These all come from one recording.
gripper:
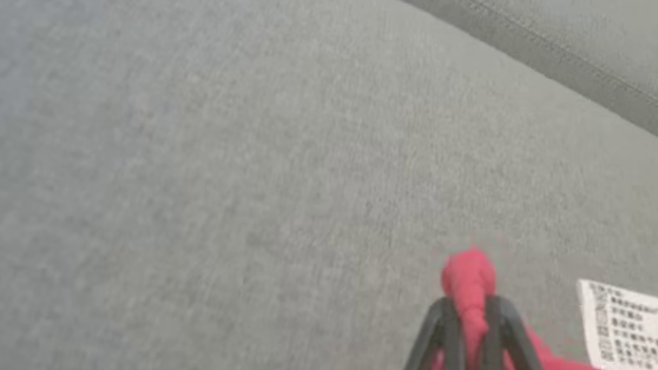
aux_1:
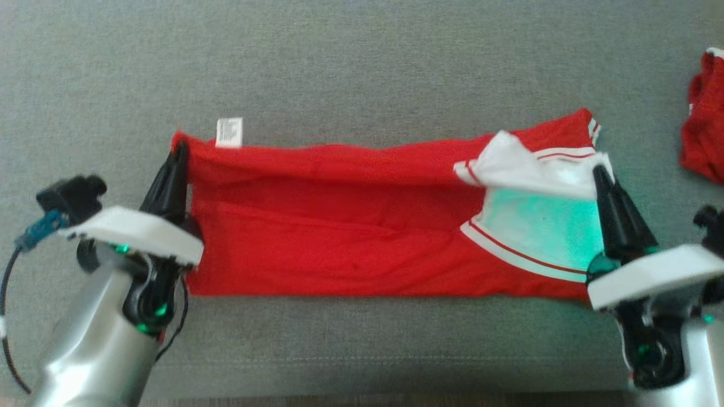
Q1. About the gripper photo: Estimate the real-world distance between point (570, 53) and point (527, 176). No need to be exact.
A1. 31 cm

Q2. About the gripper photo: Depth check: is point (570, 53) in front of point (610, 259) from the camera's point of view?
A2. no

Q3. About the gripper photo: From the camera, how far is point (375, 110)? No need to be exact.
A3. 23 cm

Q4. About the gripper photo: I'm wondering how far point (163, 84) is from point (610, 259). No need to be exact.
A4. 17 cm

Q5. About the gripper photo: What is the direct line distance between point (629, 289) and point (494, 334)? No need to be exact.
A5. 15 cm

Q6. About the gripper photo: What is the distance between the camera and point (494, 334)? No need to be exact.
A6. 9 cm

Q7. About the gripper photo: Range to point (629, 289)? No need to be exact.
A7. 20 cm

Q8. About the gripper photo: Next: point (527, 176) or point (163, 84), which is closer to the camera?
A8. point (163, 84)

